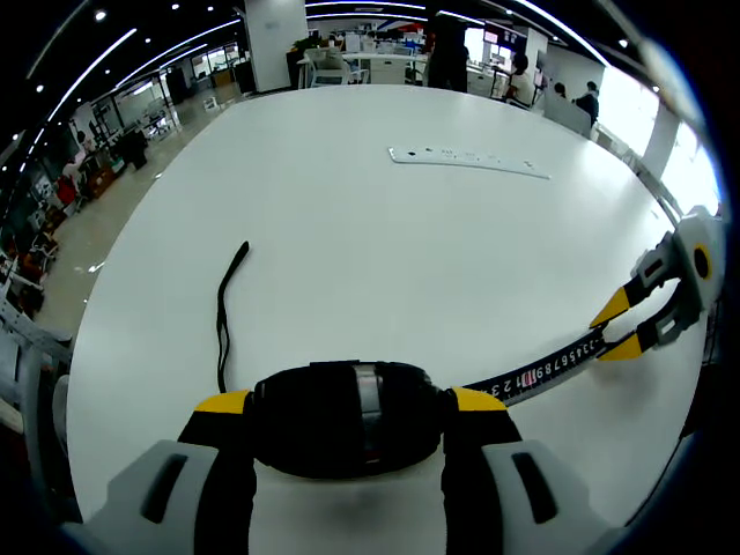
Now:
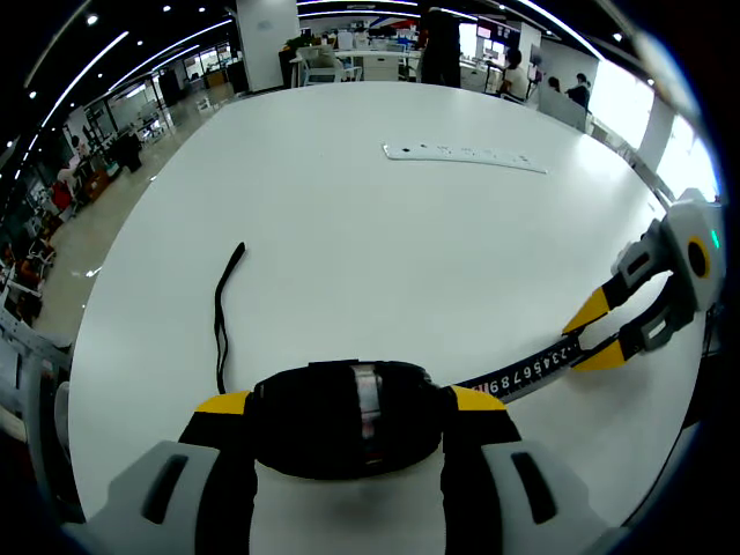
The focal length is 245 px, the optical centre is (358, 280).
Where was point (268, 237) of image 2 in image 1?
[273, 237]
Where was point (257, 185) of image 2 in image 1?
[262, 185]
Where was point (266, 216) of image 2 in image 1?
[271, 216]
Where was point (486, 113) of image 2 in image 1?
[491, 119]
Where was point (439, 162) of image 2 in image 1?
[445, 166]
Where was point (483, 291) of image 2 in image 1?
[487, 296]
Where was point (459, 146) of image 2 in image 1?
[465, 150]
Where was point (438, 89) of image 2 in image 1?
[445, 94]
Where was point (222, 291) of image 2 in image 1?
[225, 290]
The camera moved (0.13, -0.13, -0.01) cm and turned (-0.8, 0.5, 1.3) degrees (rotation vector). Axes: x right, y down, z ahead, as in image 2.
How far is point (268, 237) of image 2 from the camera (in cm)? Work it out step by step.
Match in image 1: (273, 237)
Lens distortion: small
Corrected for the turn = (273, 237) rotated by (0.8, -0.5, -1.3) degrees = (269, 235)
Parallax in y = 235 − 237 = -2 px, too small to triangulate
Depth by eye ≈ 21.9 cm
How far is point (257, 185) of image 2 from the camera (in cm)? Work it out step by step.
Match in image 1: (262, 185)
Lens distortion: too large to triangulate
Depth by eye ≈ 27.0 cm
